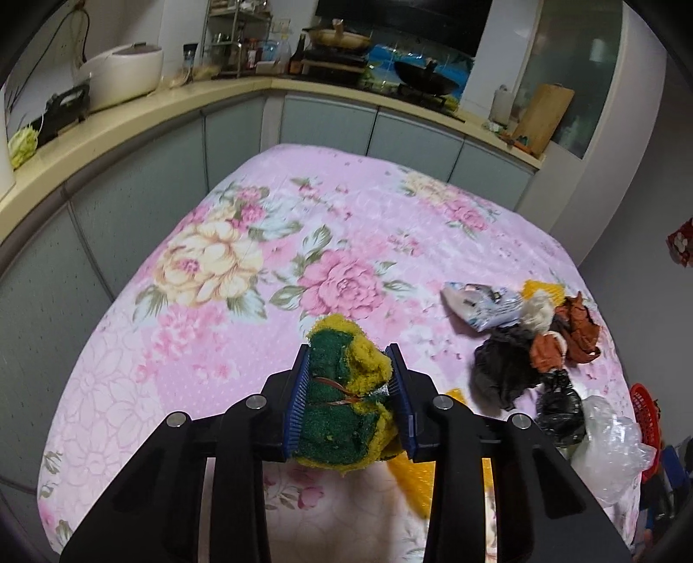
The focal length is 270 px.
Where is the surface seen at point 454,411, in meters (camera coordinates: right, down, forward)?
(0.033, 0.038, 0.071)

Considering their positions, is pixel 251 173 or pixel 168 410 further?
pixel 251 173

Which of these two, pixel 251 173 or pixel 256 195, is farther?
pixel 251 173

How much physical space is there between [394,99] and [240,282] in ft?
3.157

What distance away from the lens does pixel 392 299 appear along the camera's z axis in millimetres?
236

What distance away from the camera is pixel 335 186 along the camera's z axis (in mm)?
346

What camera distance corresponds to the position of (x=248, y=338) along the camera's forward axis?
0.182m

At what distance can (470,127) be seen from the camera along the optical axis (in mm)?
832

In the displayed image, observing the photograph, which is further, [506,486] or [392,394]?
[392,394]

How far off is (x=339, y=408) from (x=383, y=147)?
1052 mm

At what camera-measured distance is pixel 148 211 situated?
427 millimetres

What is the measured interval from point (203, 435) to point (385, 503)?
122 mm

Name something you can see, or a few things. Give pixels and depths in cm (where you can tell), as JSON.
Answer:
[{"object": "kitchen counter", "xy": [130, 126]}, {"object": "black bag", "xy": [503, 368], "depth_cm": 16.7}, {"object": "printed wrapper", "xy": [477, 303], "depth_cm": 21.2}, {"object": "pink floral cover", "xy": [243, 338], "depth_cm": 18.1}, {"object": "rice cooker", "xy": [121, 74]}]

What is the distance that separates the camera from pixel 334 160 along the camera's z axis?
39.4 cm

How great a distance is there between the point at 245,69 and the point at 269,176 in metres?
1.030

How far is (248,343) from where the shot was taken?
180 mm

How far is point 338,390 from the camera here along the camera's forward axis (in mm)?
96

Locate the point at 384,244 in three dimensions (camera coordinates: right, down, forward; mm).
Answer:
(42, -47, 287)
